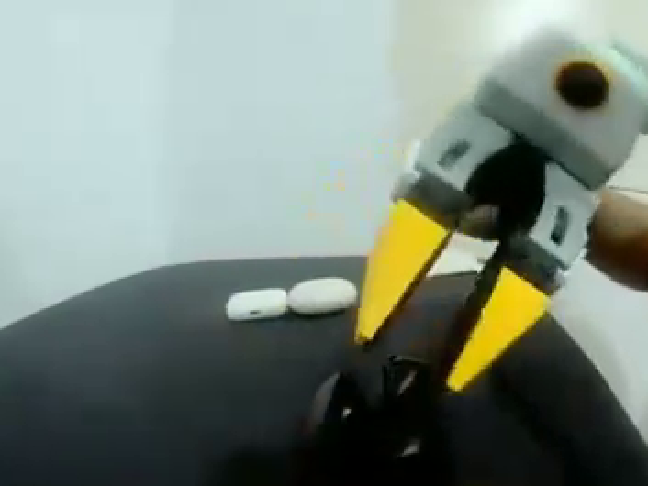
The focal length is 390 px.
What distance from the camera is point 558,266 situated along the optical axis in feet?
0.43

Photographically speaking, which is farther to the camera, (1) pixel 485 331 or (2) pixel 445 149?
(2) pixel 445 149

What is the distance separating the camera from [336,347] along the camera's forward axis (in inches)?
10.31

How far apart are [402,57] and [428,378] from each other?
65.9 cm

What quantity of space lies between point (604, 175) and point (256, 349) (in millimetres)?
244

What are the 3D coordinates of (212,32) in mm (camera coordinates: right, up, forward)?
(-267, 465, 736)

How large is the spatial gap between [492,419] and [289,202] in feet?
2.06

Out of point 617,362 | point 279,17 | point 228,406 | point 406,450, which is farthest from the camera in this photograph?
point 279,17

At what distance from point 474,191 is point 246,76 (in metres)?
0.69

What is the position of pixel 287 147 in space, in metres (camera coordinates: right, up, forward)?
(-0.075, 0.183, 0.729)

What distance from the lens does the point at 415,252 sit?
12.3cm

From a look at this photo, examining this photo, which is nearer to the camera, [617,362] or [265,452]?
[265,452]

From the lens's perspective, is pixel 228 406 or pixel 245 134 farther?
pixel 245 134

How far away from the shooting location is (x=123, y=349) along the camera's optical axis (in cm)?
29.3

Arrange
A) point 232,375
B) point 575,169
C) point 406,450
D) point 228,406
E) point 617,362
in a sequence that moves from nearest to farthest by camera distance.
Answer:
point 406,450
point 575,169
point 228,406
point 232,375
point 617,362

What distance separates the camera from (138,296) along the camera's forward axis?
1.668 feet

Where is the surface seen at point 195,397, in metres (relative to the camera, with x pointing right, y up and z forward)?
(-0.077, -0.082, 0.201)

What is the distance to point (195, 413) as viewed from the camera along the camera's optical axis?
183 mm

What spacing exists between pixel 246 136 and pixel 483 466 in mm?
728

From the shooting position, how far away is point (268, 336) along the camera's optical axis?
0.29 m

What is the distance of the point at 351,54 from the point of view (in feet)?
2.19

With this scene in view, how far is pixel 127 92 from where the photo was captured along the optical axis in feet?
2.16

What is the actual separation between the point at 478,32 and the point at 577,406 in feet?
2.16
